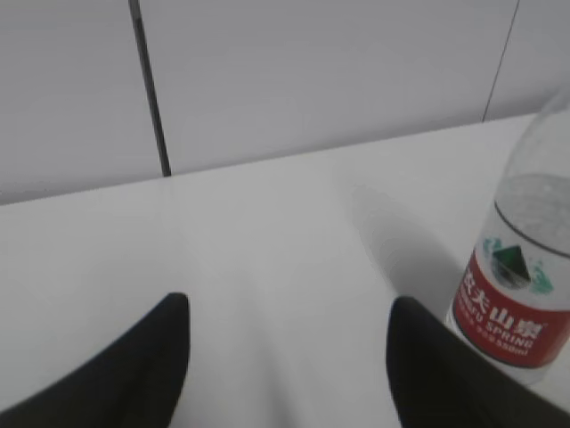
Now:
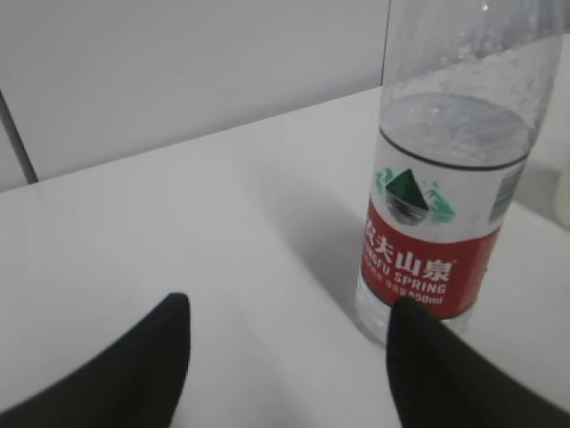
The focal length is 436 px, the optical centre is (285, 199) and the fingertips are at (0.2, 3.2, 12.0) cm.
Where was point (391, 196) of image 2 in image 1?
[497, 262]
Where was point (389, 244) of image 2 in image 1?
[487, 298]
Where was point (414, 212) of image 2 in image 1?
[516, 279]
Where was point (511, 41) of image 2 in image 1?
out of view
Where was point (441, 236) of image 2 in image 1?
[537, 303]
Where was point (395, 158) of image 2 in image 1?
[507, 233]
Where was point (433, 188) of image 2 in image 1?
[537, 265]
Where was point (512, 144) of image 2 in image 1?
out of view
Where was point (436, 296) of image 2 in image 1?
[522, 349]
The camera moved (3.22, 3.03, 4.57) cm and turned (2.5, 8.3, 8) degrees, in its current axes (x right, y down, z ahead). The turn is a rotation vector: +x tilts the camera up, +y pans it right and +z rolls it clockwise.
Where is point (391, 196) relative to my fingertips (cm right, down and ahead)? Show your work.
Same point in image 1: (497, 262)
Lens distortion: small
Corrected for the turn = (497, 262) rotated by (-2.5, -8.3, -8) degrees = (432, 253)
Parallax in y = 253 − 196 = 57 px
Pixels from centre = 253 − 199 = 54 px
Depth = (focal length × move down − pixels from centre × move ahead) ÷ parallax = (436 × 3.03 − 54 × 4.57) ÷ 57 = (1321.08 − 246.78) ÷ 57 = 1074.3 ÷ 57 = 18.8 cm
Right of the camera = (x − centre x) × depth ÷ focal length = (391 − 285) × 18.8 ÷ 436 = 4.6 cm
Down from the camera = (y − centre y) × depth ÷ focal length = (196 − 199) × 18.8 ÷ 436 = -0.1 cm
From the fingertips = (right, down, depth) − fingertips = (4.6, -0.1, 18.8) − (0.2, 3.2, 12.0) = (4.4, -3.3, 6.8) cm
Would closing now pinch that exact spot? no
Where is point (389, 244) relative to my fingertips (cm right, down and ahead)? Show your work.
Same point in image 1: (487, 298)
Lens distortion: small
Corrected for the turn = (487, 298) rotated by (-2.5, -8.3, -8) degrees = (429, 288)
Parallax in y = 288 − 244 = 44 px
Pixels from centre = 288 − 199 = 89 px
Depth = (focal length × move down − pixels from centre × move ahead) ÷ parallax = (436 × 3.03 − 89 × 4.57) ÷ 44 = (1321.08 − 406.73) ÷ 44 = 914.35 ÷ 44 = 20.8 cm
Right of the camera = (x − centre x) × depth ÷ focal length = (389 − 285) × 20.8 ÷ 436 = 5.0 cm
Down from the camera = (y − centre y) × depth ÷ focal length = (244 − 199) × 20.8 ÷ 436 = 2.1 cm
From the fingertips = (right, down, depth) − fingertips = (5.0, 2.1, 20.8) − (0.2, 3.2, 12.0) = (4.8, -1.1, 8.8) cm
Would closing now pinch that exact spot? no
